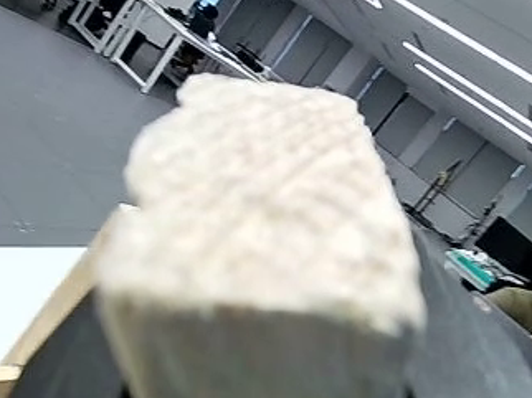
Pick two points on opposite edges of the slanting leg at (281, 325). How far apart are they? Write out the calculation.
Actual span ≈ 3.5 cm
Endpoints: (106, 325), (423, 325)
Apparent span = 423 − 106 = 317 px
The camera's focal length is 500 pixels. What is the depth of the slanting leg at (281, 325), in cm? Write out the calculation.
Distance from the camera = focal length × actual span ÷ apparent span = 500 × 3.5 ÷ 317 = 5.5 cm
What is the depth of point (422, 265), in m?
0.071
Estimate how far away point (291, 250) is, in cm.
5.6
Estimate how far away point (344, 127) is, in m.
0.073
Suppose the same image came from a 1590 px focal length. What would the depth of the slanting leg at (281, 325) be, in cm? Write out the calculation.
Distance from the camera = focal length × actual span ÷ apparent span = 1590 × 3.5 ÷ 317 = 17.6 cm
